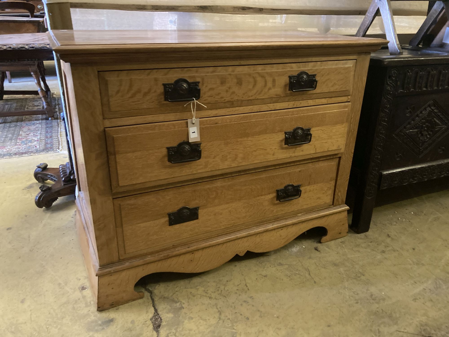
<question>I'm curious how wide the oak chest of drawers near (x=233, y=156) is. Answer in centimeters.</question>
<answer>roughly 104.6 centimeters</answer>
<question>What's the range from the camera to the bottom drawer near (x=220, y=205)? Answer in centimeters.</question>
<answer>181.9 centimeters, roughly.</answer>
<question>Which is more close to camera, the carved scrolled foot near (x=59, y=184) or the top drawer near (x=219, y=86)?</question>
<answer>Closer: the top drawer</answer>
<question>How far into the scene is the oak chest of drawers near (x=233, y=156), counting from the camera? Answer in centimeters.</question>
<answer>It's about 174.1 centimeters away.</answer>
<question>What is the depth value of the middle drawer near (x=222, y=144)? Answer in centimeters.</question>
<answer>The middle drawer near (x=222, y=144) sits about 170.3 centimeters away.</answer>
